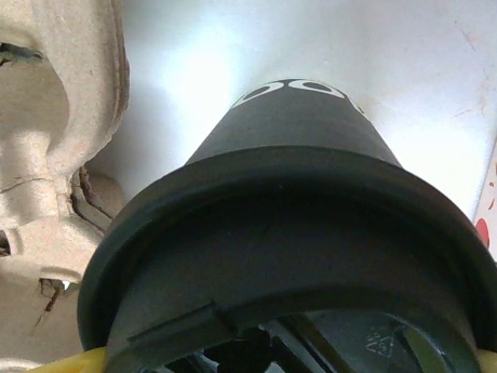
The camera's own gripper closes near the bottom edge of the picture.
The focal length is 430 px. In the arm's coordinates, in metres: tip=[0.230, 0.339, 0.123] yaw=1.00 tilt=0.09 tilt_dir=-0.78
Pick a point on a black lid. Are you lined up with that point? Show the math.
Black lid: at (289, 338)
Going straight down, the gripper lands at: (292, 371)
Gap right in the image ≈ -0.001 m
Gap up in the image ≈ 0.026 m
Image right, in the arm's axes = (cos(yaw), sin(yaw)) = (cos(1.00), sin(1.00)) = (0.540, 0.841)
Image up, in the arm's axes = (-sin(yaw), cos(yaw)) = (-0.841, 0.540)
Move = gap right × image right + gap up × image up = -0.001 × (0.540, 0.841) + 0.026 × (-0.841, 0.540) = (-0.022, 0.013) m
Target = tip + move = (0.230, 0.339) + (-0.022, 0.013) = (0.208, 0.352) m
Length of the move = √((-0.022)² + 0.013²) = 0.026 m
Lined up (within 0.02 m)? 0.026 ≥ 0.02, so no
